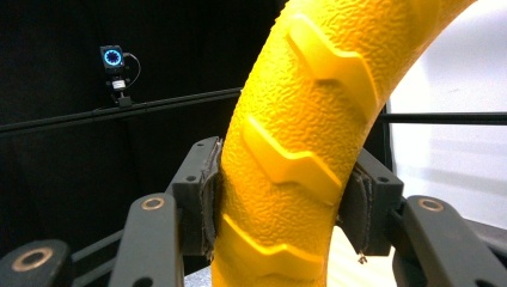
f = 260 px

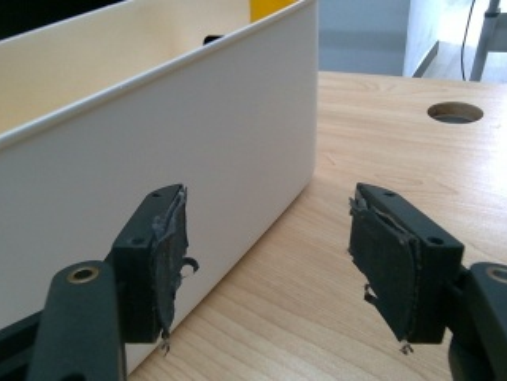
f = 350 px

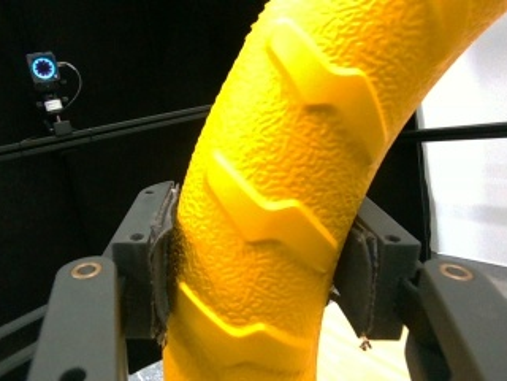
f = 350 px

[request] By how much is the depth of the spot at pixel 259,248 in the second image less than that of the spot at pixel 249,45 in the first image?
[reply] 107.8 centimetres.
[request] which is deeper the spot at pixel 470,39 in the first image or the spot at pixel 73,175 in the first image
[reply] The spot at pixel 470,39 in the first image.
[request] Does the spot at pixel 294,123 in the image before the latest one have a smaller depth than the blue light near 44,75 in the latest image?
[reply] Yes.
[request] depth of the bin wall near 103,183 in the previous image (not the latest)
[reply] 14.2 centimetres.
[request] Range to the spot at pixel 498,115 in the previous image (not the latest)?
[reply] 35.1 centimetres.
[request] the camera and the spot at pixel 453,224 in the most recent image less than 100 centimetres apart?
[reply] No.
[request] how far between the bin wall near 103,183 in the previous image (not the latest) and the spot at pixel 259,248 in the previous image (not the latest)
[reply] 14.1 centimetres.
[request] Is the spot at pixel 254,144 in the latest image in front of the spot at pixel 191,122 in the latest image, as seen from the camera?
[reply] Yes.
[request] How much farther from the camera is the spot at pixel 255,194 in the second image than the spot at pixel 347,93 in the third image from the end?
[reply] 17.1 centimetres.
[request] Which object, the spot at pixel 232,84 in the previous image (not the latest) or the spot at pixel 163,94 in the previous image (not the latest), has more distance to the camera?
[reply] The spot at pixel 232,84 in the previous image (not the latest).
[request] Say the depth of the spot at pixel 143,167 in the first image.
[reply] 114.5 centimetres.
